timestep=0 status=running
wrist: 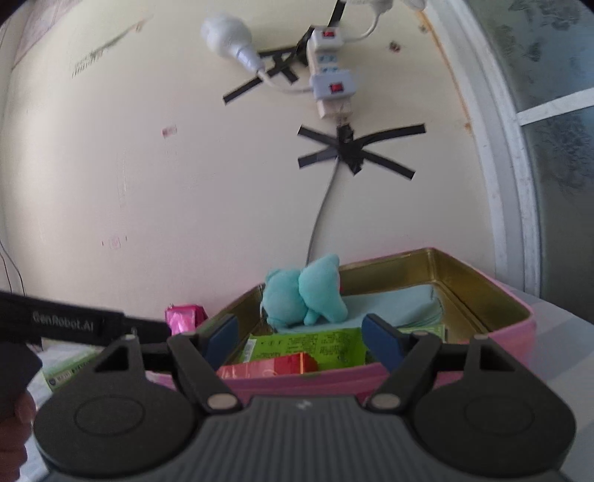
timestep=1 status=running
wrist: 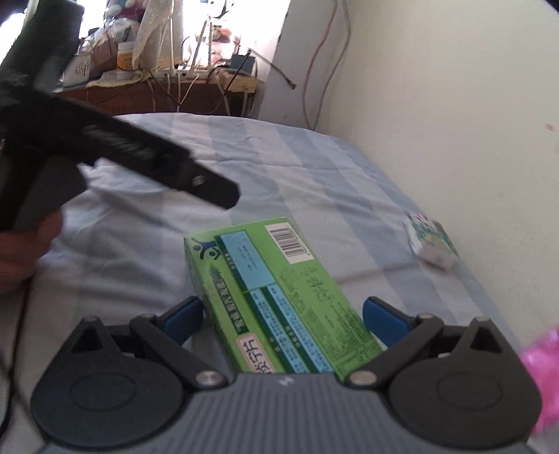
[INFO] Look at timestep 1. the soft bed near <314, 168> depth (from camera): 33.8 cm
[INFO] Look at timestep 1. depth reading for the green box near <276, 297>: 12.4 cm
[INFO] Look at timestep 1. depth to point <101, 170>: 21.8 cm
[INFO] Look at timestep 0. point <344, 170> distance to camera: 43.8 cm
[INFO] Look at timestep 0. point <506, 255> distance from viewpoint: 41.0 cm
